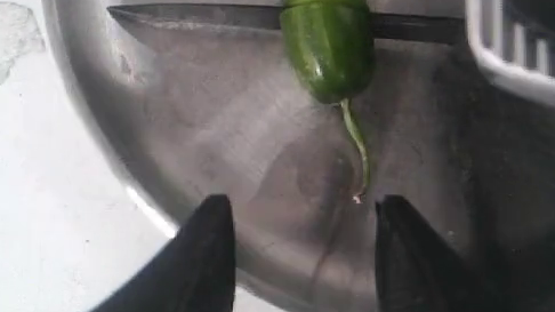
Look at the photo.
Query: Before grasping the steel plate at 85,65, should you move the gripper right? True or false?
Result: False
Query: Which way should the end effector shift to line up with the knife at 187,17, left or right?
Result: Left
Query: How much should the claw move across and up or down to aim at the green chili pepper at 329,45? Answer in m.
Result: 0.007 m right; 0.028 m up
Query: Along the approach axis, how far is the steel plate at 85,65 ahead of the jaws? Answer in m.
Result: Approx. 0.070 m
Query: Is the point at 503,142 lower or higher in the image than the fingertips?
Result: Higher
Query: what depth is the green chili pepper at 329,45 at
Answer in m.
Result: Approx. 0.155 m
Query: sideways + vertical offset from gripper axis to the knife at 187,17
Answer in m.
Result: 0.040 m left; 0.027 m up
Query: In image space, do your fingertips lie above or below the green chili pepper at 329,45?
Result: Below
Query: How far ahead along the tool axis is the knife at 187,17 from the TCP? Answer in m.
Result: Approx. 0.086 m
